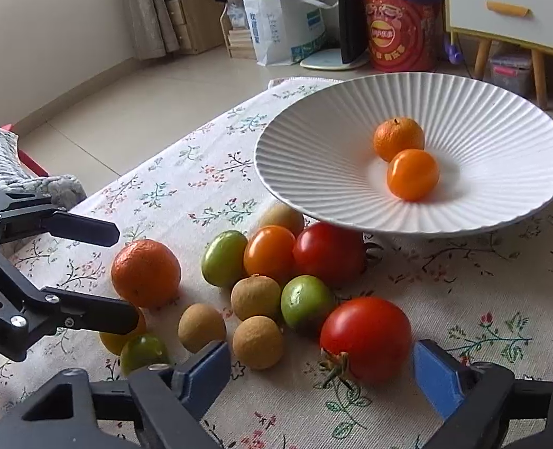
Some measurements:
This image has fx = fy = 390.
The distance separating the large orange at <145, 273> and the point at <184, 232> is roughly 7.3 cm.
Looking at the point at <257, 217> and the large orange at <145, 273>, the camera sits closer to the large orange at <145, 273>.
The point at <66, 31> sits 178.3 cm from the camera.
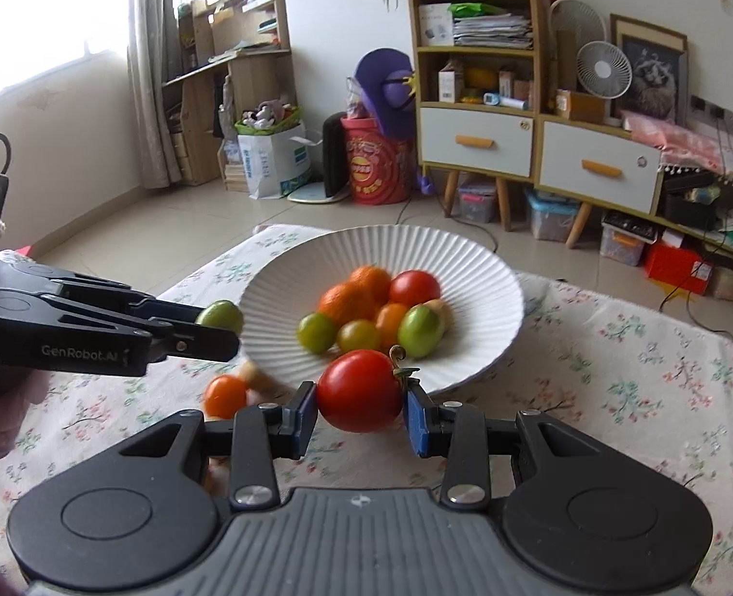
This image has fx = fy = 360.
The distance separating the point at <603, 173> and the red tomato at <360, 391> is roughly 102.1 cm.
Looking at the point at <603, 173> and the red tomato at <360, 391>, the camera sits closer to the red tomato at <360, 391>.
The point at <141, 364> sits 12.3 cm from the camera.
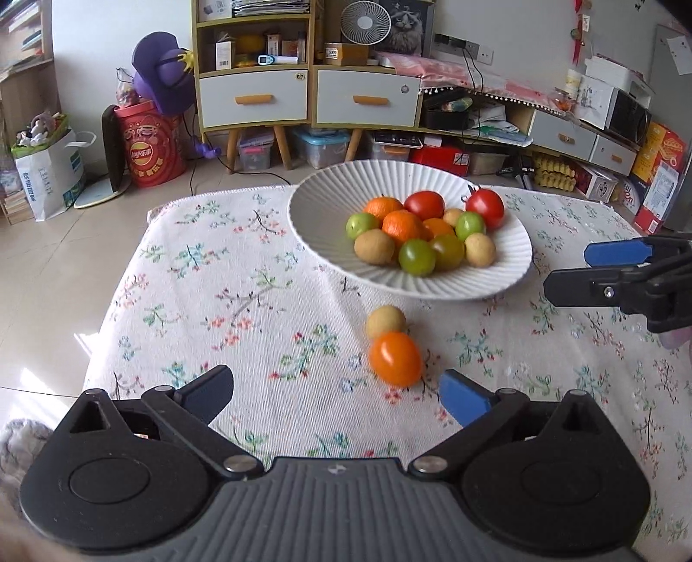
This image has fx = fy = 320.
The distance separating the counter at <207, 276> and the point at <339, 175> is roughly 16.1 cm.
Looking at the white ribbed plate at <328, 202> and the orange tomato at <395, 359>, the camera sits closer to the orange tomato.
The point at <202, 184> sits 104.9 cm from the camera.
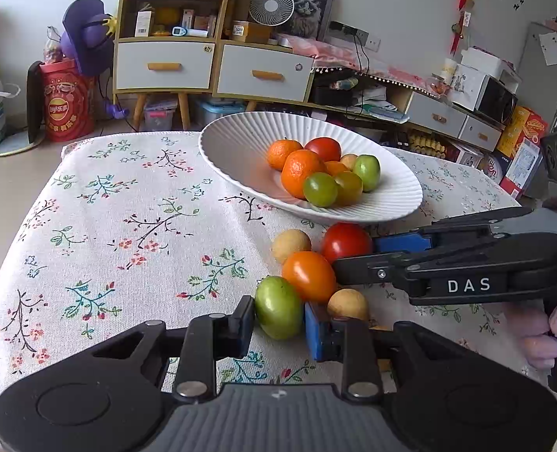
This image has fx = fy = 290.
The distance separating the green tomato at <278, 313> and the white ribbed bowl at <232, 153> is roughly 16.4 cm.
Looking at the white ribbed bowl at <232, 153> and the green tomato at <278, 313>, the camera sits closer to the green tomato.
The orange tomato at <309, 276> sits 16.4 cm from the camera.
